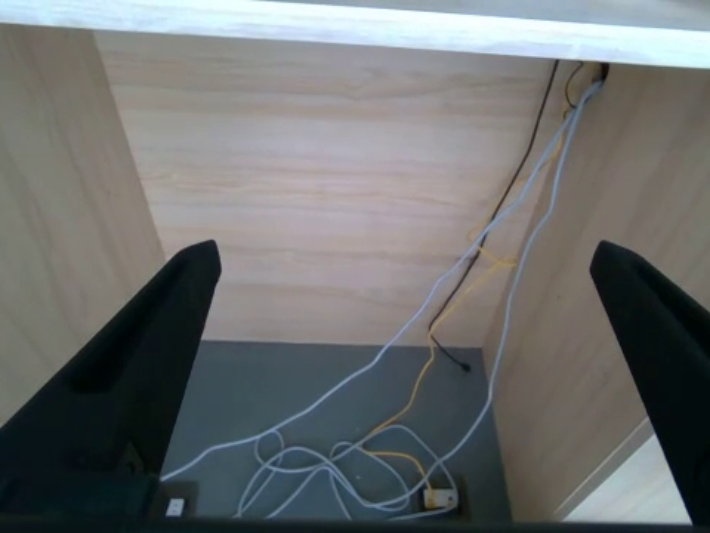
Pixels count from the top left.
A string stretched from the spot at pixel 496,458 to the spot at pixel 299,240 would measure 25.6 inches.
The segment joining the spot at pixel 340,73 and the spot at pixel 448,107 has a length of 7.4 inches.
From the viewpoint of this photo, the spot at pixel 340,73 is 32.2 inches away.
